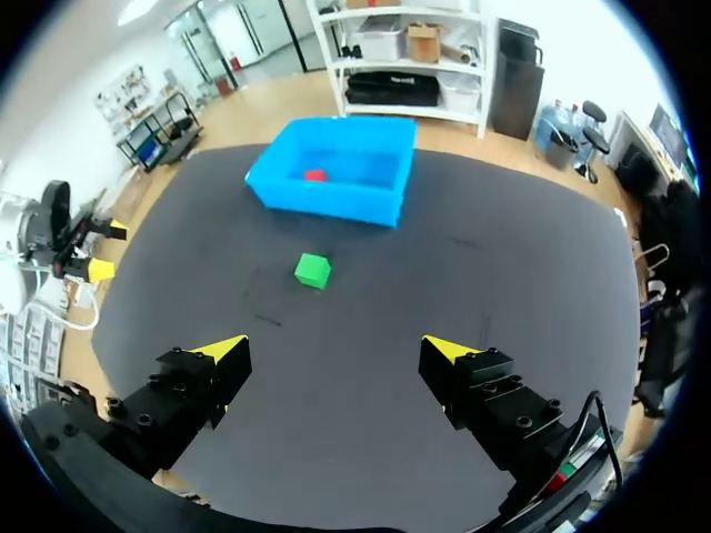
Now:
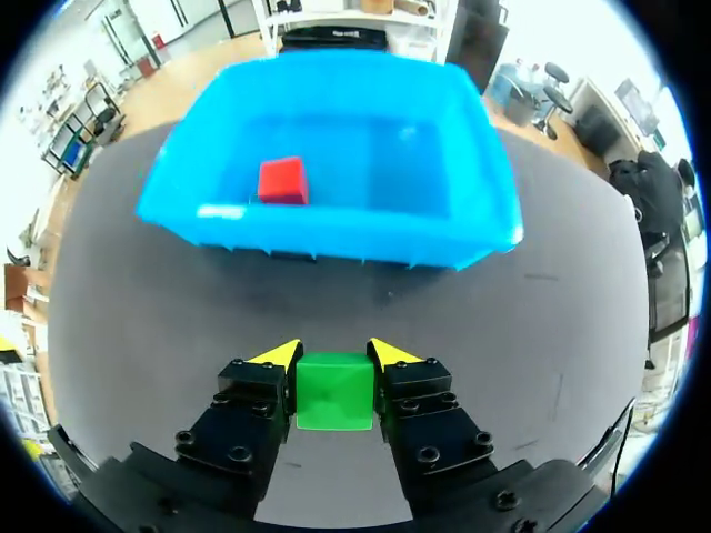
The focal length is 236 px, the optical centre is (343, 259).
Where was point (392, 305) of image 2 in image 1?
[356, 240]
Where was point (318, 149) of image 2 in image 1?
[339, 169]
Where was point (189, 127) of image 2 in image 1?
[272, 149]
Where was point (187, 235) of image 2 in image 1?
[265, 199]
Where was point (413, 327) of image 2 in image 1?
[364, 252]
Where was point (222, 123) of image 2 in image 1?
[291, 150]
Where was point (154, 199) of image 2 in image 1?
[254, 177]
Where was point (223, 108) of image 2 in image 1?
[292, 142]
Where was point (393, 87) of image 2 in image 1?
[381, 135]
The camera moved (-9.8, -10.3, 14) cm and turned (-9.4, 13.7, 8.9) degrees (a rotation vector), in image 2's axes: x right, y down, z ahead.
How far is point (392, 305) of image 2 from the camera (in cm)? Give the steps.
In image 1: (356, 240)
Lens distortion: small
With the camera's turn undone = (356, 240) rotated by (9.4, -13.7, -8.9) degrees = (292, 202)
Disparity in y = 202 - 305 = -103 px
Pixels from centre = 202 - 259 = -57 px
Depth = (focal length · move down - pixels from centre · move ahead) / disparity = (236 · (-10.3) - (-57) · 14) / (-103) = (-2430.8 - (-798)) / (-103) = -1632.8 / (-103) = 15.9 cm
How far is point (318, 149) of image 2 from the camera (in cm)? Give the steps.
In image 1: (339, 169)
Lens distortion: too large to triangulate
Estimated depth ≈ 19.3 cm
